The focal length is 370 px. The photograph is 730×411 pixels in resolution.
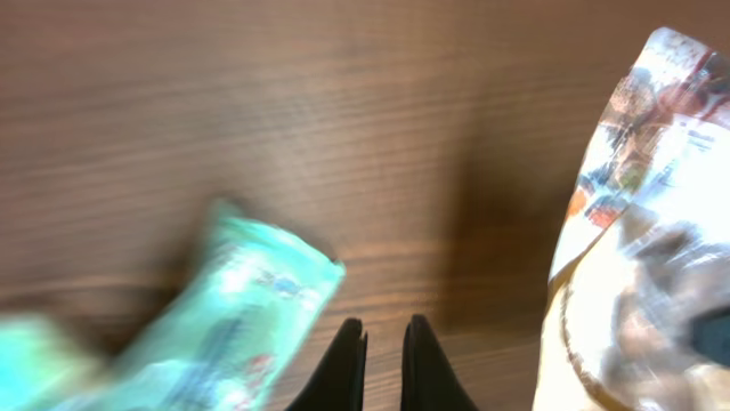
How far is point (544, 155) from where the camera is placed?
0.268 meters

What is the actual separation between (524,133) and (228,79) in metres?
0.197

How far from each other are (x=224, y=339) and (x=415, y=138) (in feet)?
0.508

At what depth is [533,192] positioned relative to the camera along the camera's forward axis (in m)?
0.265

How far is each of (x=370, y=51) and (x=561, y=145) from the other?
0.159m

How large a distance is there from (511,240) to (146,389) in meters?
0.227

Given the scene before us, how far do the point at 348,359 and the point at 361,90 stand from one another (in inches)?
7.08

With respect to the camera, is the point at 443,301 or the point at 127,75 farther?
the point at 443,301

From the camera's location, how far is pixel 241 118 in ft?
0.649

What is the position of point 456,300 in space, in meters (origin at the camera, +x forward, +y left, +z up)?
(0.245, -0.060, -0.062)

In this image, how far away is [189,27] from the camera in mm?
189

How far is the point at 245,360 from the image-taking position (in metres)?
0.172

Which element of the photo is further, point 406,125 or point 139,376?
point 406,125

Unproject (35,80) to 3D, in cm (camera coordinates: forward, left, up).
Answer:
(16.8, 15.1, 5.8)

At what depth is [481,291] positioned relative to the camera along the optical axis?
0.251m

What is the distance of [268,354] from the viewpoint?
0.179 meters

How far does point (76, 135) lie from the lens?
0.173m

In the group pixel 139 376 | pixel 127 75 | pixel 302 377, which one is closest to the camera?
pixel 139 376

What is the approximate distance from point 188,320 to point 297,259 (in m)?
0.056

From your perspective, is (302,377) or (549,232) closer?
(302,377)

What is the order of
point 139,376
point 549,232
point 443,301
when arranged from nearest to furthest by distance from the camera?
point 139,376 → point 443,301 → point 549,232

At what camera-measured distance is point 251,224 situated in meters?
0.184

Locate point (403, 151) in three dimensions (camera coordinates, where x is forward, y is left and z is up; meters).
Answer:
(0.230, -0.023, 0.034)
